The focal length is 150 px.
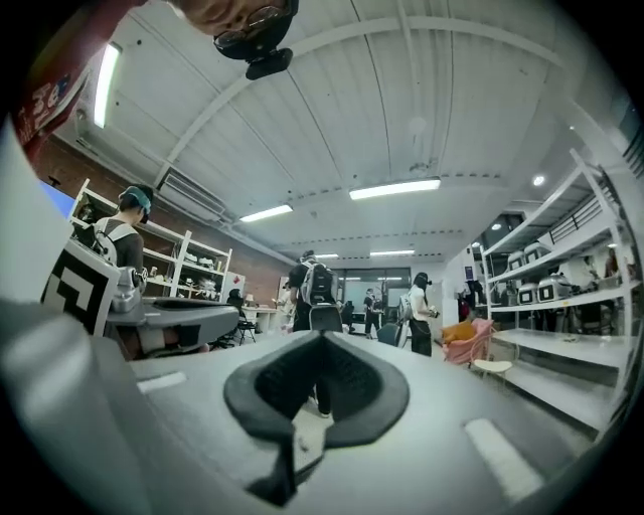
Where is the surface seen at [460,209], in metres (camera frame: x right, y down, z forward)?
(2.621, -0.922, 2.226)

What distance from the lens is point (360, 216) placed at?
9.705 feet

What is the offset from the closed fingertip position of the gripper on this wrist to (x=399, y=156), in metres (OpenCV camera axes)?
(0.988, -1.347, 1.485)

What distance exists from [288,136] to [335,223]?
2057 mm

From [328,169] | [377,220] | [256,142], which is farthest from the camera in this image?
[377,220]

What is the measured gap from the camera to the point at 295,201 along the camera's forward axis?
8.794 ft

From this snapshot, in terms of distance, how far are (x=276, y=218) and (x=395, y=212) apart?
2.528 meters

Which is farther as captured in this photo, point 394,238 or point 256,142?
point 394,238

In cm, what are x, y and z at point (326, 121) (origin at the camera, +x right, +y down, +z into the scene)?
(4.0, -146.0, 129.0)

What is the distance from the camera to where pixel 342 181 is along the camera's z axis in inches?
84.68

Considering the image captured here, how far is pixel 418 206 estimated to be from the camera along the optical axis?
2422mm

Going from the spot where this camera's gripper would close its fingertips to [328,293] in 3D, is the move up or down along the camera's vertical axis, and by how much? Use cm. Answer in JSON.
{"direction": "down", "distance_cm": 27.6}

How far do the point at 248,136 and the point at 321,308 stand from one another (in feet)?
6.963

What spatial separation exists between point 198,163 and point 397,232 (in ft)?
13.773

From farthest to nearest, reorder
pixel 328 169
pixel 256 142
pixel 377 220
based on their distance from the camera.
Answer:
pixel 377 220, pixel 328 169, pixel 256 142

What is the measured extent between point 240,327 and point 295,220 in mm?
2651

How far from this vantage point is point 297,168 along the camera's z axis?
1.962m

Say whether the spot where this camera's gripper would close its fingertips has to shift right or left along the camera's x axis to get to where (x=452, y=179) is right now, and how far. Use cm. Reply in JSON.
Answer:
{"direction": "right", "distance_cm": 190.8}

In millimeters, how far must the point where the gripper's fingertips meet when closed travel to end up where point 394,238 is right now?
4086

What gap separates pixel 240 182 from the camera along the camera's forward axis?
7.319 feet

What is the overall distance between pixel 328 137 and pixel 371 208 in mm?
1539

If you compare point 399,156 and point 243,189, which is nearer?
point 399,156

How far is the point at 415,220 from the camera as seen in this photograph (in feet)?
9.332

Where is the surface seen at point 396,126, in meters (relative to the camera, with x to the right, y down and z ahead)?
(0.798, -1.421, 1.226)

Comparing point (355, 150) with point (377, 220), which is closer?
point (355, 150)

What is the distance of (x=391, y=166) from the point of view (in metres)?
1.760

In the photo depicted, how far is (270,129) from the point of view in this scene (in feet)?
4.529
